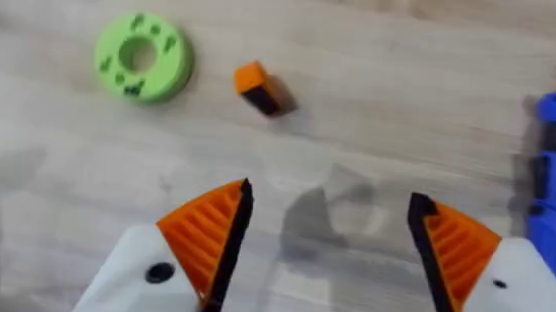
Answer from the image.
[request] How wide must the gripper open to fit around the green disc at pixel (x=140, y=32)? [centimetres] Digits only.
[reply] 9.0
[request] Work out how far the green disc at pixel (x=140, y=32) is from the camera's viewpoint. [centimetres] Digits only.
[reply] 34.7
